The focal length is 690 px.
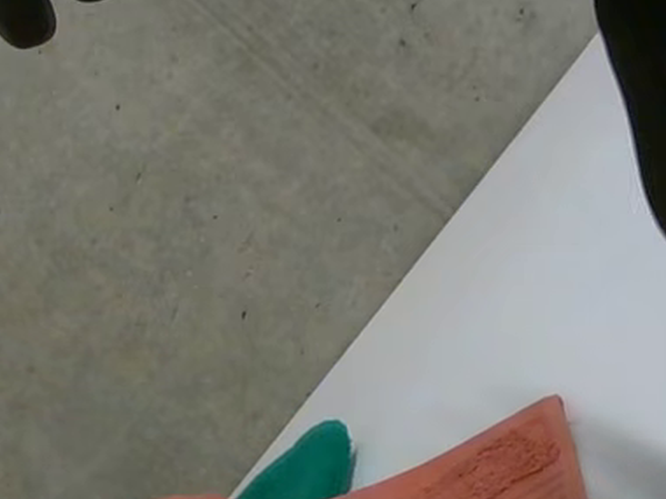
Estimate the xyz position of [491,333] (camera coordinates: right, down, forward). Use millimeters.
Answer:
(102, 54, 460)

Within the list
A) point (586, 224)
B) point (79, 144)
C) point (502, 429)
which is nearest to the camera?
point (502, 429)

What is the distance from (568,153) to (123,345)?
0.427m

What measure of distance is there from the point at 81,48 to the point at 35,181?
0.428 ft

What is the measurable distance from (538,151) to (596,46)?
165mm

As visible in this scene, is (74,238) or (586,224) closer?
(586,224)

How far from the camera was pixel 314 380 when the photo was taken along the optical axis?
68.1 centimetres

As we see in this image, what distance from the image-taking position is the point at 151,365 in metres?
0.645

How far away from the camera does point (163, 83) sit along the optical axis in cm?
63.2

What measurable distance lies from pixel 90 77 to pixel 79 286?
0.635ft

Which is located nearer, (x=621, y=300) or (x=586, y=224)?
(x=621, y=300)

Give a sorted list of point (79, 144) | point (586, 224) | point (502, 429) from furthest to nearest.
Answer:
point (79, 144)
point (586, 224)
point (502, 429)

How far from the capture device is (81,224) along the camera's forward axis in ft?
2.042

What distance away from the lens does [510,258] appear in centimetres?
51.6

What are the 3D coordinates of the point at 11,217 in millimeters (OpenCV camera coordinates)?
(-292, -28, 608)

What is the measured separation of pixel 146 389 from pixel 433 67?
42.2cm

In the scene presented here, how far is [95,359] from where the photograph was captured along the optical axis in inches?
24.92

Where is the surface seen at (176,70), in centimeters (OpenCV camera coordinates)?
(-14.9, -17.0, 63.4)

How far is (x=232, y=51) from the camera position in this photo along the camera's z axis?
64.5 cm

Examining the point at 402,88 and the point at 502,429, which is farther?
the point at 402,88

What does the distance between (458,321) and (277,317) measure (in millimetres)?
212

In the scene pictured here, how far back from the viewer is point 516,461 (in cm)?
34.1

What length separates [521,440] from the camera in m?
0.346
